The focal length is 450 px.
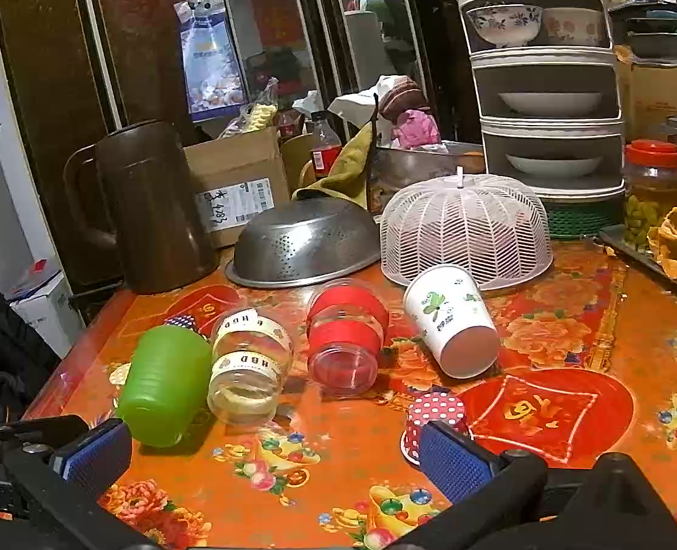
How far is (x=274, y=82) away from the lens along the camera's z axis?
758 millimetres

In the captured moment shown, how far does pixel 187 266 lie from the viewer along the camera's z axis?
63.9cm

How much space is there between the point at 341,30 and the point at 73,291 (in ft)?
3.568

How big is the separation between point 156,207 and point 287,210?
7.46 inches

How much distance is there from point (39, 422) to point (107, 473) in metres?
0.077

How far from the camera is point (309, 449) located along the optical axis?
11.56 inches

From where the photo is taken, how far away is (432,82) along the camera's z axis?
3.914ft

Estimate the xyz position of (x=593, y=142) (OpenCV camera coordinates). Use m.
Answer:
(0.352, -0.184, 0.529)

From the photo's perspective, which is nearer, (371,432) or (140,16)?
(371,432)

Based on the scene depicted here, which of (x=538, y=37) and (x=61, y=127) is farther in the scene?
(x=61, y=127)

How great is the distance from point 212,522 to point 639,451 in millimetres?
279

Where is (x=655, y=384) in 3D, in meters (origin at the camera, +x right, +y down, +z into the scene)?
(0.250, 0.076, 0.281)

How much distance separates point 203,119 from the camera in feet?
3.479

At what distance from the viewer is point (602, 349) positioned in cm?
33.7

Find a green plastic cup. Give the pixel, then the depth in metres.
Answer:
(164,385), 0.297 metres

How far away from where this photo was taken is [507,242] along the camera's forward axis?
0.444 metres

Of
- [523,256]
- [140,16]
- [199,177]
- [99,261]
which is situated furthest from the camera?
[99,261]

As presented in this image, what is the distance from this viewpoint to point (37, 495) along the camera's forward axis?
0.059 m

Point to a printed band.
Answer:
(249, 363)

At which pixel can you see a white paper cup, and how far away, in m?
(452, 317), 0.323 m
